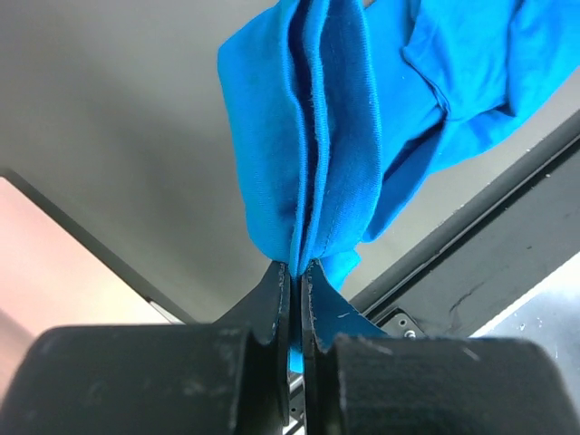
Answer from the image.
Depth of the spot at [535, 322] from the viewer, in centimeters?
46.7 centimeters from the camera.
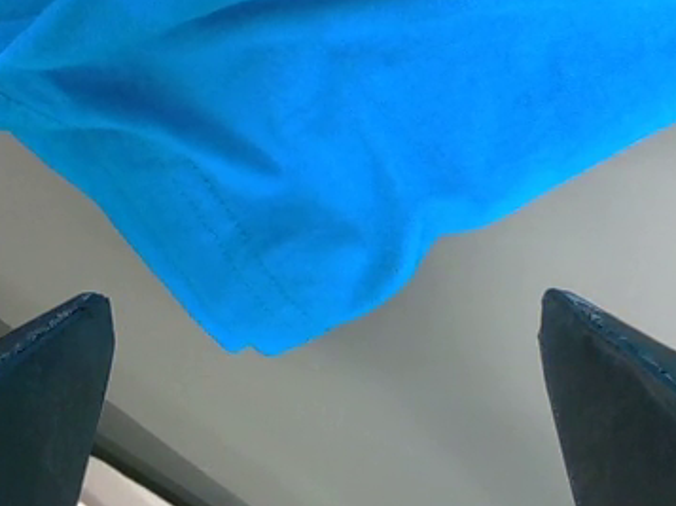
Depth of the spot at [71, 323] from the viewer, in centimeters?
12.6 centimeters from the camera.
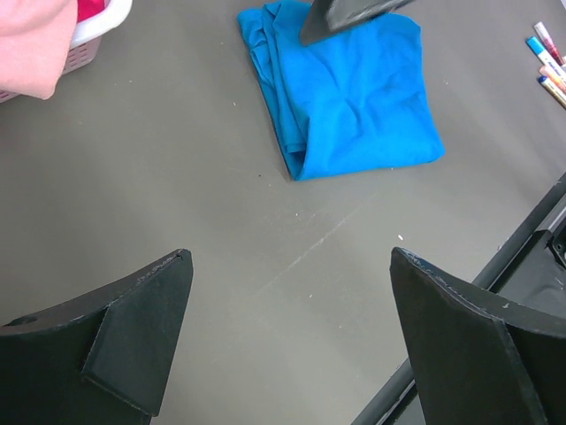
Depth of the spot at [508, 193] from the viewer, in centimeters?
52.0 centimeters from the camera.
